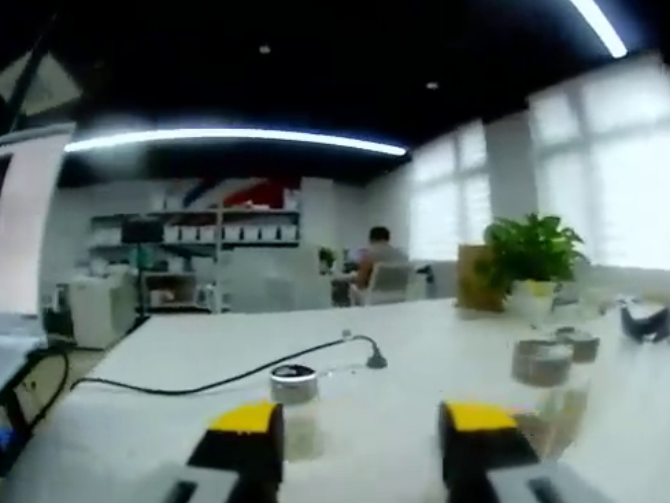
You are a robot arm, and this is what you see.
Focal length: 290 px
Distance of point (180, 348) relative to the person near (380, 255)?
Approximately 7.6 feet.
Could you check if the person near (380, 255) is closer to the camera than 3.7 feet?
No
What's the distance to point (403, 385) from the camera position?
Looks like 1.3 feet.
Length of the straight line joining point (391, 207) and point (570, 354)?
Approximately 16.5 feet.
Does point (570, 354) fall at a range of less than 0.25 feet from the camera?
No
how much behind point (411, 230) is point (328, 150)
Looks like 2.4 feet.
